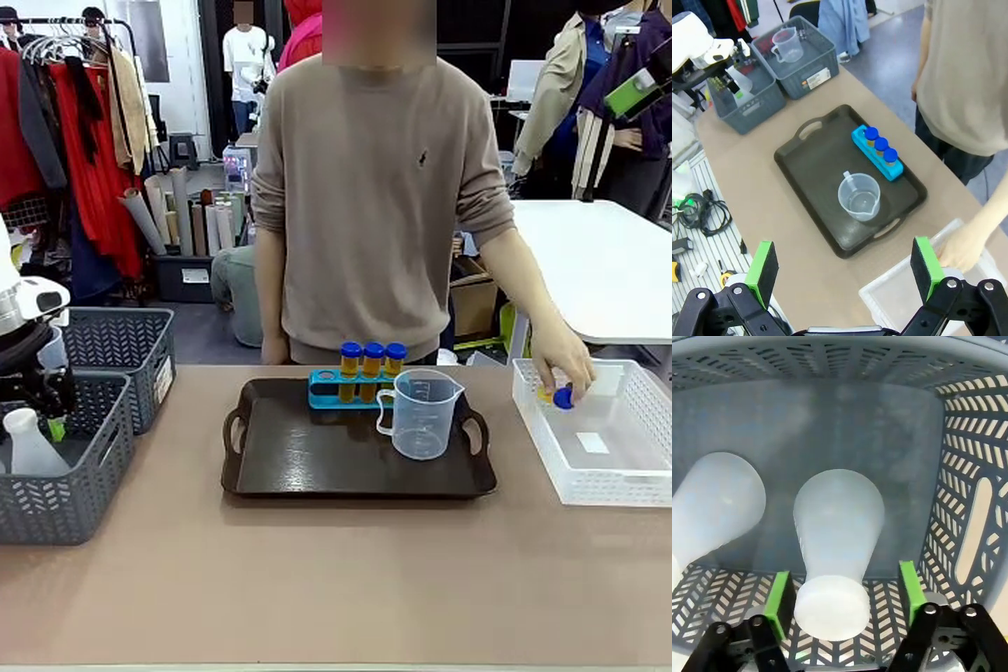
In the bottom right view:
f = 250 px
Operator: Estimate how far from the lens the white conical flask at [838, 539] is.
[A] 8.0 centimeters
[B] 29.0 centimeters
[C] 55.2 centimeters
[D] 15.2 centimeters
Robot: D
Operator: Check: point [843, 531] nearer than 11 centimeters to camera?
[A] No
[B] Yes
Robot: A
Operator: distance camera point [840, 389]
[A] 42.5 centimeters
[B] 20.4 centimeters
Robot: B
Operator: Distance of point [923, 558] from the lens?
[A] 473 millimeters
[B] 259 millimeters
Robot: B
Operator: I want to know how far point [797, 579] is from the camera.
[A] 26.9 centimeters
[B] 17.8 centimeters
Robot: A
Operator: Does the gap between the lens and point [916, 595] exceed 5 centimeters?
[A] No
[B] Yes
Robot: B
